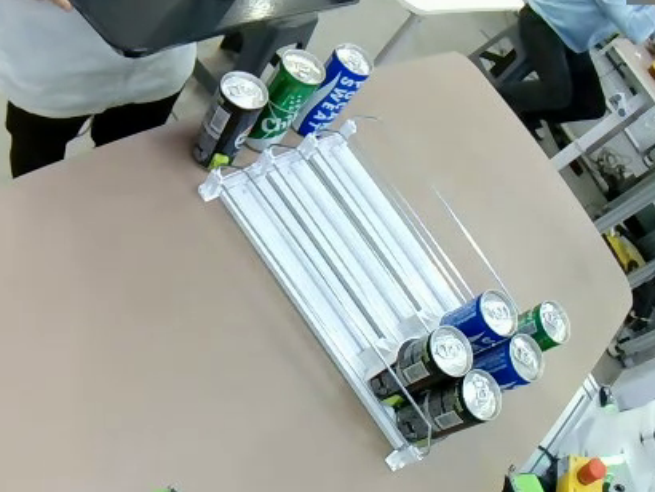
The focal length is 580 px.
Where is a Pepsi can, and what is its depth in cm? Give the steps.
Pixel: (515, 361)
Edges: (501, 343), (521, 385)
Span in pixels = sqrt((521 - 501)^2 + (385 - 343)^2) = 47 px
Real span: about 4.7 cm
Distance = focal length * real span / span in pixels = 580 * 4.7 / 47 = 58.0 cm
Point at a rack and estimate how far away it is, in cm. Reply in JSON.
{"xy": [373, 281], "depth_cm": 68.2}
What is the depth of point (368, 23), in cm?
240.9
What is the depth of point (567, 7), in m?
2.051
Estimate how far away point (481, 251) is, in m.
0.810
